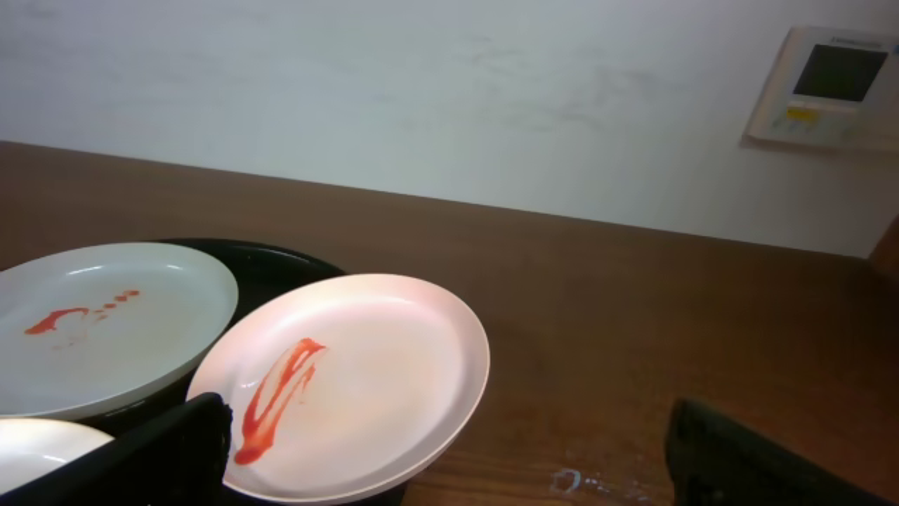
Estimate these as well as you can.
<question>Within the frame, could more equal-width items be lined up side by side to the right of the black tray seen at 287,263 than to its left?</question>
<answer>yes</answer>
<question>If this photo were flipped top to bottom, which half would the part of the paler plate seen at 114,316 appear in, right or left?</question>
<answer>left</answer>
